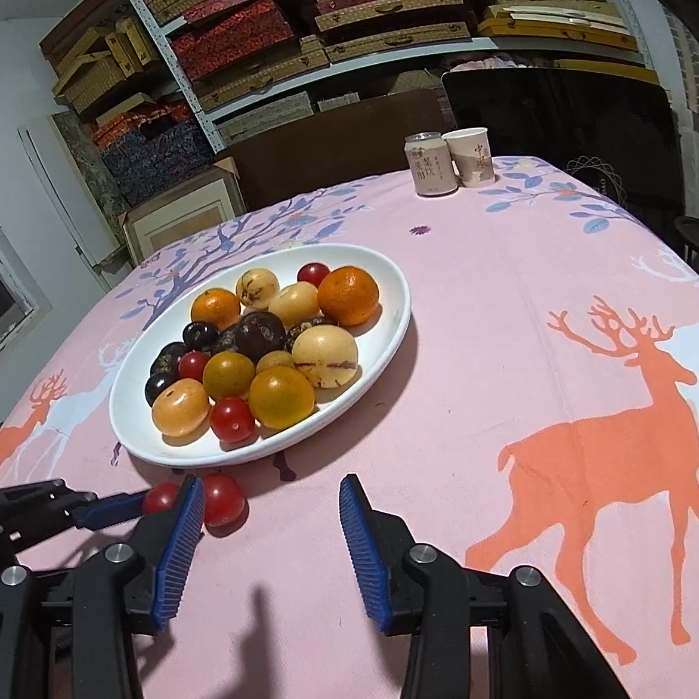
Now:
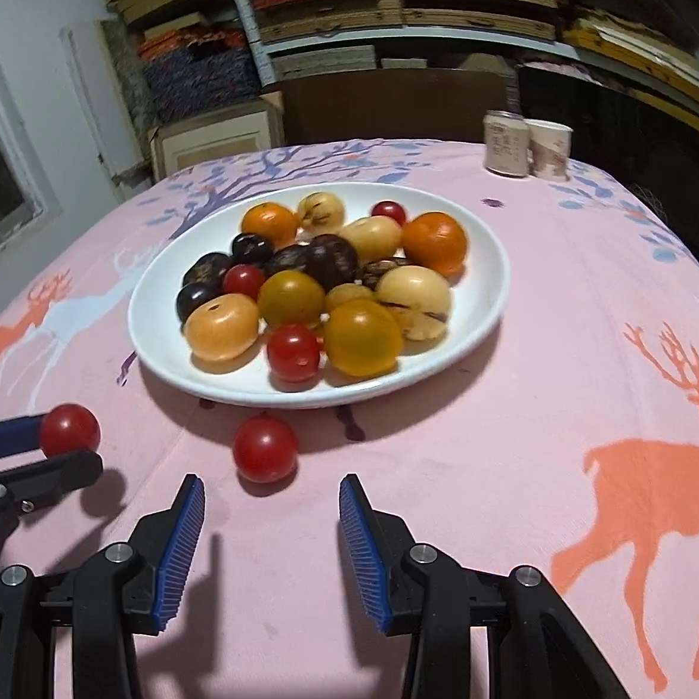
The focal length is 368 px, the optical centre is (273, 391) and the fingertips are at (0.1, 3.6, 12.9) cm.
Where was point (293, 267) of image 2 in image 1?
[229, 347]
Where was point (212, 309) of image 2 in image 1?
[168, 395]
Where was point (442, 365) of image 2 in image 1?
[347, 405]
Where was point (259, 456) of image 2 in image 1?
[212, 506]
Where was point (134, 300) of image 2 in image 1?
[113, 395]
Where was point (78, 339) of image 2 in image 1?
[77, 431]
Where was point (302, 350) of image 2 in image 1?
[235, 417]
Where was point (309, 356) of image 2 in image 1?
[241, 421]
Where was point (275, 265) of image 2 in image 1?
[218, 346]
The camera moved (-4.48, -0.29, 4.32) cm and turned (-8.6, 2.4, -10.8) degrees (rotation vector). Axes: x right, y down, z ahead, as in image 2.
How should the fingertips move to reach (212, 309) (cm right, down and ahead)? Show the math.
In image 1: (168, 395)
Lens distortion: small
Without the rotation = (168, 395) rotated by (8.6, -2.4, 10.8) degrees = (156, 318)
Disparity in x = 156 - 212 = -56 px
Pixels from centre = 156 - 273 = -117 px
Depth = (focal length × move right - pixels from centre × move ahead) / disparity = (368 × (-4.48) - (-117) × 4.32) / (-56) = (-1648.64 - (-505.44)) / (-56) = -1143.2 / (-56) = 20.4 cm
Right of the camera = (x - centre x) × depth / focal length = (212 - 273) × 20.4 / 368 = -3.4 cm
Down from the camera = (y - centre y) × depth / focal length = (309 - 391) × 20.4 / 368 = -4.5 cm
From the fingertips = (right, down, depth) - fingertips = (-3.4, -4.5, 20.4) - (0.1, 3.6, 12.9) = (-3.5, -8.1, 7.5) cm
Would closing now pinch that exact spot? no
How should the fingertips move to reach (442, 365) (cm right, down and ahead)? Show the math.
In image 1: (347, 405)
Lens distortion: too large to triangulate
Estimated depth ≈ 14.4 cm
Right of the camera ≈ 7.1 cm
Down from the camera ≈ -1.1 cm
From the fingertips = (right, down, depth) - fingertips = (7.1, -1.1, 14.4) - (0.1, 3.6, 12.9) = (7.0, -4.7, 1.5) cm
Would closing now pinch that exact spot? no
